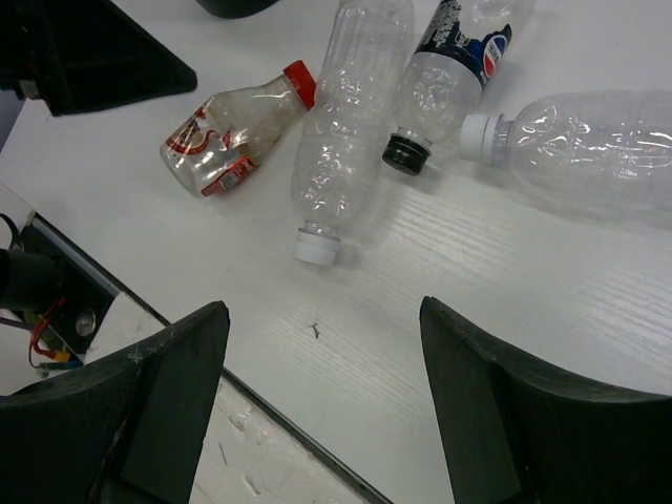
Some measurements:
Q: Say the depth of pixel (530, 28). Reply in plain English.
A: Along the camera's viewing axis, pixel (530, 28) is 302 mm out.
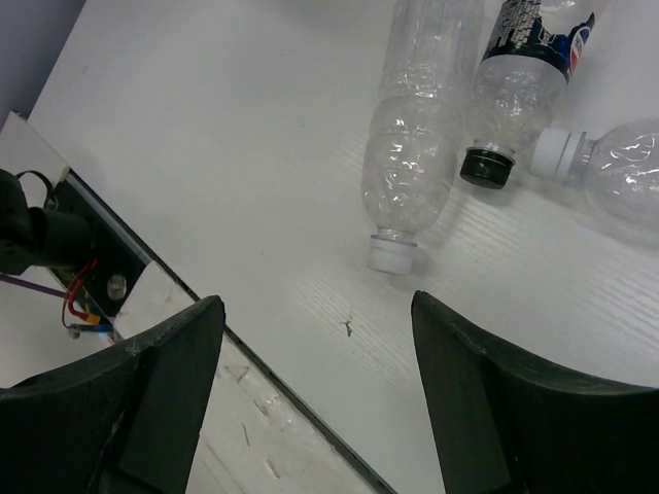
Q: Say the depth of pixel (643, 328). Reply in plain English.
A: Along the camera's viewing axis, pixel (643, 328) is 238 mm out.
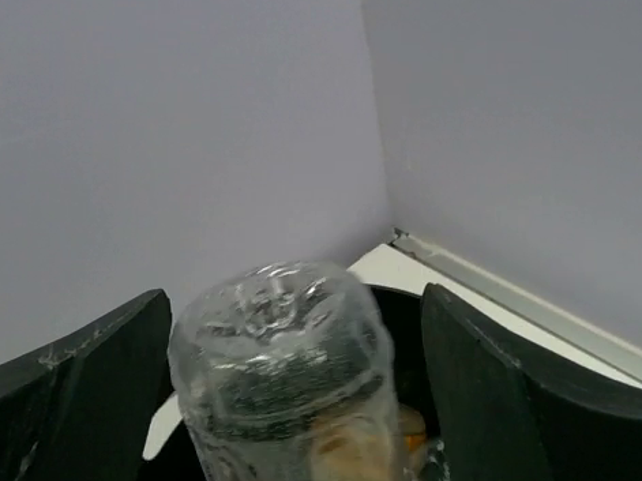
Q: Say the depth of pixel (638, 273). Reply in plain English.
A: Along the camera's viewing axis, pixel (638, 273) is 471 mm out.
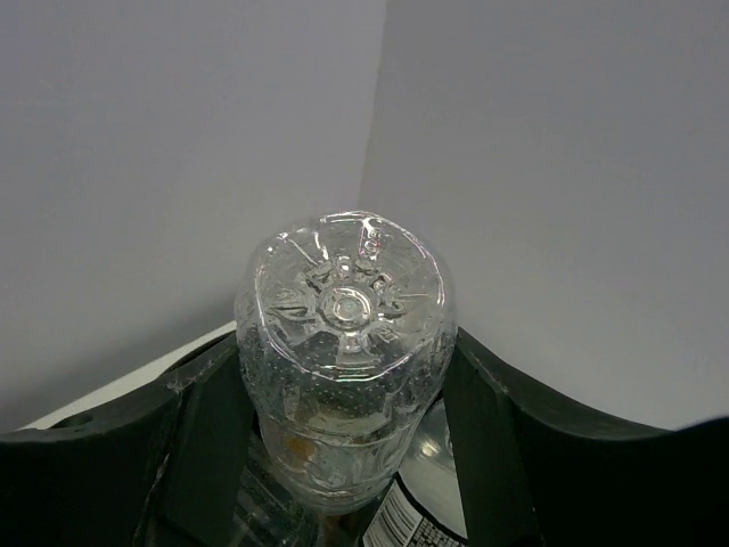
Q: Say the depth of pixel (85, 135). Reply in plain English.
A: Along the camera's viewing axis, pixel (85, 135) is 361 mm out.
